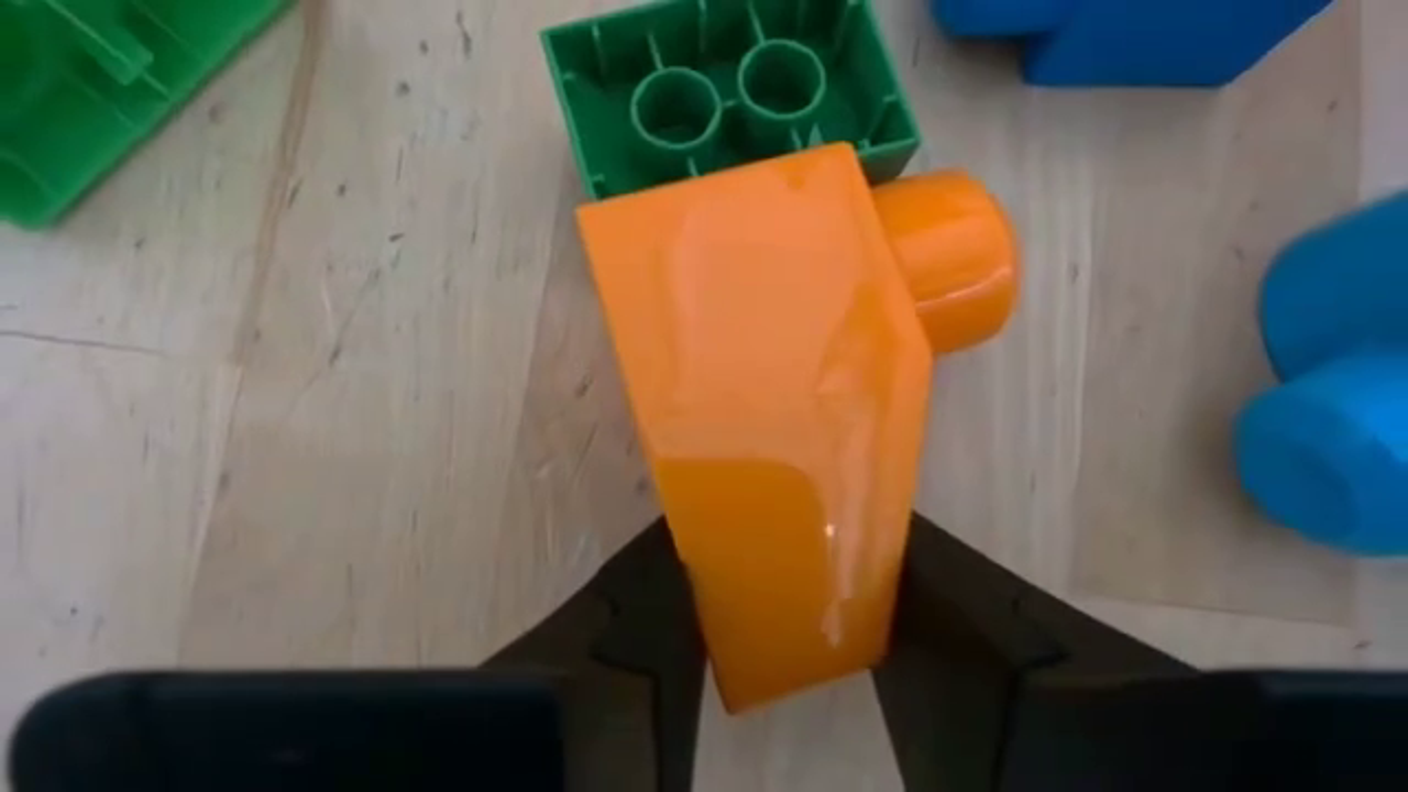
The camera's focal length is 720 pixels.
* **estimated depth of the orange brick at (782, 419):** 7.8 cm.
* **physical length of the orange brick at (782, 419):** 5.9 cm.
* **camera-to-green brick at (729, 89) distance:** 10.5 cm.
* **width of the orange brick at (782, 419):** 3.3 cm.
